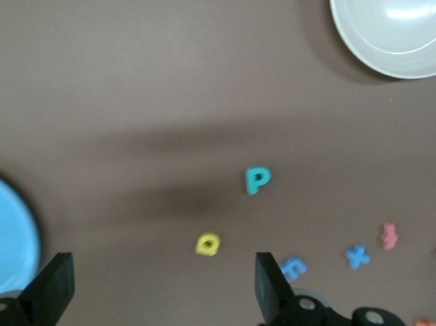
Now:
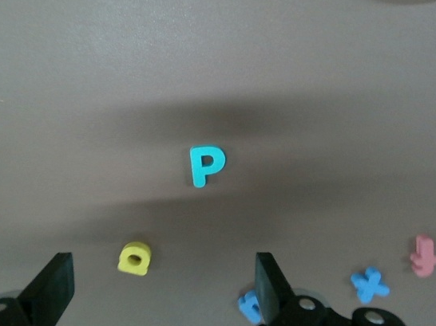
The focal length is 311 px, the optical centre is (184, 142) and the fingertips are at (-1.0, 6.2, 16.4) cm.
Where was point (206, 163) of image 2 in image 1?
[258, 178]
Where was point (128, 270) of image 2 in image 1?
[202, 252]
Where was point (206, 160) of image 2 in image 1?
[258, 176]
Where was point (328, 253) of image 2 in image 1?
[331, 236]
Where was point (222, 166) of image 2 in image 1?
[268, 180]
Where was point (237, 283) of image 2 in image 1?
[280, 254]
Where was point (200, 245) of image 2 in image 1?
[252, 232]
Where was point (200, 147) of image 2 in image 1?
[254, 168]
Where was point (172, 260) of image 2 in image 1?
[233, 243]
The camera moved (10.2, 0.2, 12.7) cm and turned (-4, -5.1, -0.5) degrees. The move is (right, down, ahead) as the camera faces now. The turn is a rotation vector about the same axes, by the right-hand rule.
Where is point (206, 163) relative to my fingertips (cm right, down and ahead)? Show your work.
In image 1: (258, 178)
Lens distortion: small
Corrected for the turn = (258, 178) rotated by (4, 5.1, 0.5) degrees = (287, 158)
Disparity in x = 287 − 206 = 81 px
Pixels from centre = 287 − 184 = 103 px
Depth = (focal length × move right − pixels from centre × move ahead) / disparity = (311 × 10.2 − 103 × 12.7) / 81 = (3172.2 − 1308.1) / 81 = 1864.1 / 81 = 23.0 cm
Right of the camera = (x − centre x) × depth / focal length = (206 − 184) × 23.0 / 311 = 1.6 cm
Down from the camera = (y − centre y) × depth / focal length = (163 − 142) × 23.0 / 311 = 1.6 cm
Offset = (right, down, depth) − fingertips = (1.6, 1.6, 23.0) − (-1.0, 6.2, 16.4) = (2.6, -4.6, 6.6) cm
Is that point where the fingertips would close? no
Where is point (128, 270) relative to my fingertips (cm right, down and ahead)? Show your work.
In image 1: (202, 252)
Lens distortion: small
Corrected for the turn = (202, 252) rotated by (4, 5.1, 0.5) degrees = (228, 229)
Disparity in x = 228 − 128 = 100 px
Pixels from centre = 228 − 184 = 44 px
Depth = (focal length × move right − pixels from centre × move ahead) / disparity = (311 × 10.2 − 44 × 12.7) / 100 = (3172.2 − 558.8) / 100 = 2613.4 / 100 = 26.1 cm
Right of the camera ≈ -4.8 cm
Down from the camera ≈ 10.9 cm
Offset = (right, down, depth) − fingertips = (-4.8, 10.9, 26.1) − (-1.0, 6.2, 16.4) = (-3.8, 4.7, 9.7) cm
Is that point where the fingertips would close? no
